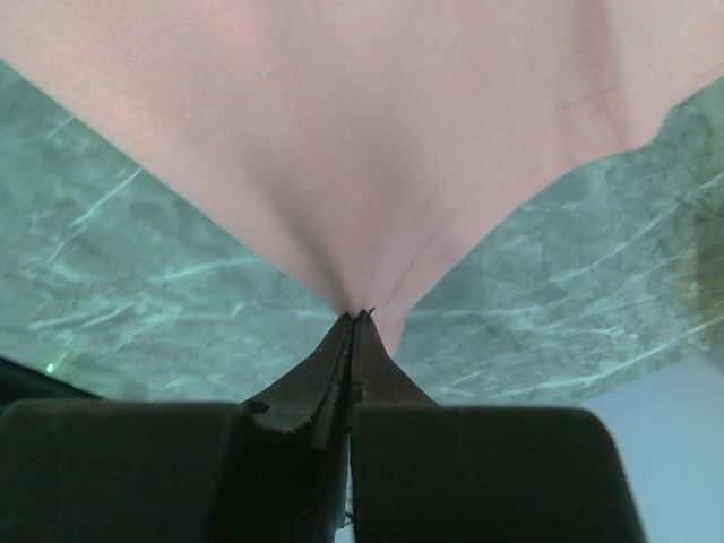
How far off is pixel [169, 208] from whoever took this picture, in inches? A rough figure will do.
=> 6
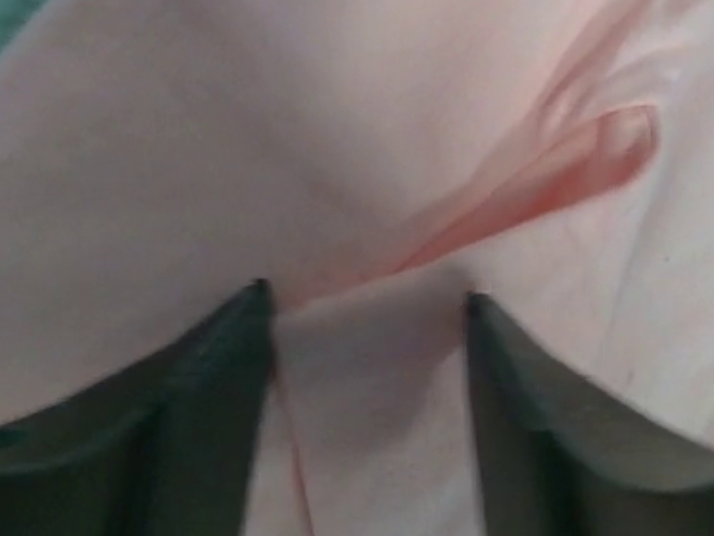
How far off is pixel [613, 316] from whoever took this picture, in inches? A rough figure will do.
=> 8
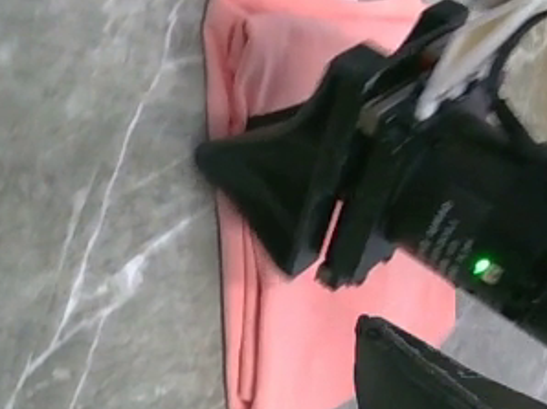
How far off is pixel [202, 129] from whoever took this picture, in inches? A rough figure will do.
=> 14
